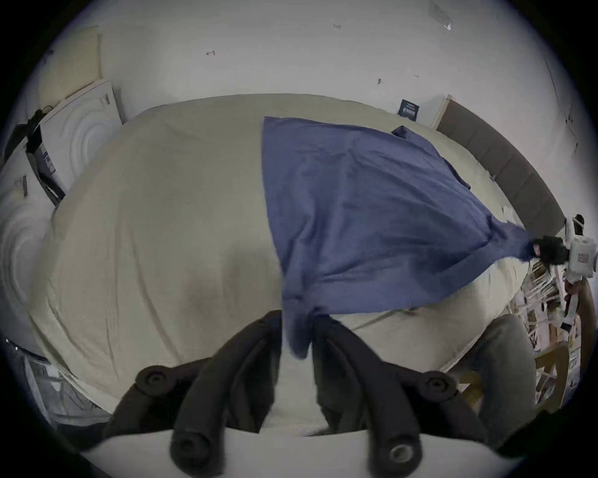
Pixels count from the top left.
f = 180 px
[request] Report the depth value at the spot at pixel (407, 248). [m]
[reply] 0.231
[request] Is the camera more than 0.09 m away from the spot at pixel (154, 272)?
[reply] yep
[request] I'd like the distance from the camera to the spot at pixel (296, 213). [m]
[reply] 0.234
